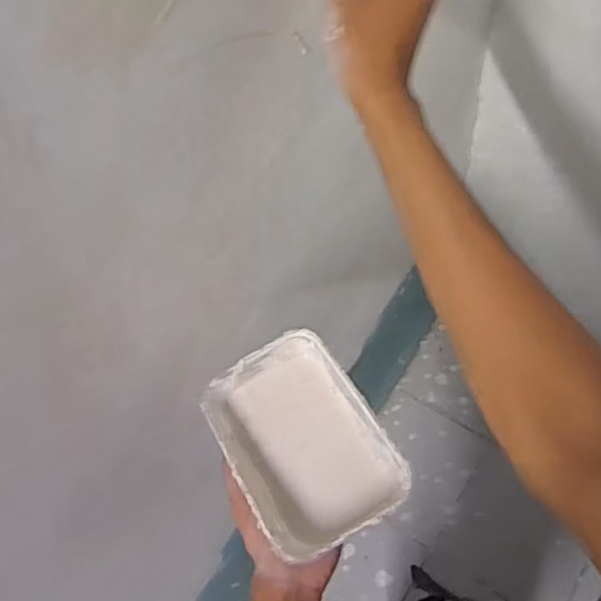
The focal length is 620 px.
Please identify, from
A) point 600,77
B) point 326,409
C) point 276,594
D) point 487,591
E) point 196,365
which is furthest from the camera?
point 487,591

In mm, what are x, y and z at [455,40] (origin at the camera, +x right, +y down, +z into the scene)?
(213, -359, 857)

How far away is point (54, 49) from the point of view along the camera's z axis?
0.317 m

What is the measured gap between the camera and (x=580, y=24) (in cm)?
78.9

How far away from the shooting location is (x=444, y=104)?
3.092 ft

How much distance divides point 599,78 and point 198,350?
66.2 centimetres

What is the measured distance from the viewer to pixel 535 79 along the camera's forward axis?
0.891 metres

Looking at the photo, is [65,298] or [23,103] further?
[65,298]

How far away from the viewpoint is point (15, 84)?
30.8cm

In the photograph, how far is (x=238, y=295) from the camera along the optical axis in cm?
60.9

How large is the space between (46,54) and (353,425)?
0.357 meters

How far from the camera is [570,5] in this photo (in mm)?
772

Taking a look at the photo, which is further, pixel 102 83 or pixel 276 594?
pixel 276 594

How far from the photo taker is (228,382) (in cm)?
55.2

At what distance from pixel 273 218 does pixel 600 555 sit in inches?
15.73

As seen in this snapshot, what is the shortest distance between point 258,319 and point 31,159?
0.362 m

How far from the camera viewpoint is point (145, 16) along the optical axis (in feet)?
1.155

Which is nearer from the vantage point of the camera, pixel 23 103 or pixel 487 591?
pixel 23 103

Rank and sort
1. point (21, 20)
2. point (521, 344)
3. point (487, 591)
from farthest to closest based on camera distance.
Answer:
point (487, 591), point (521, 344), point (21, 20)

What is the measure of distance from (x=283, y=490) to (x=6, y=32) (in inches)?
15.29

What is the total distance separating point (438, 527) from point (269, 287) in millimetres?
1070

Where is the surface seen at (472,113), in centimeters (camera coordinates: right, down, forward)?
(27.4, -29.9, 99.2)

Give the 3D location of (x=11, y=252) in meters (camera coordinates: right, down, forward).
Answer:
(-0.160, -0.027, 0.344)
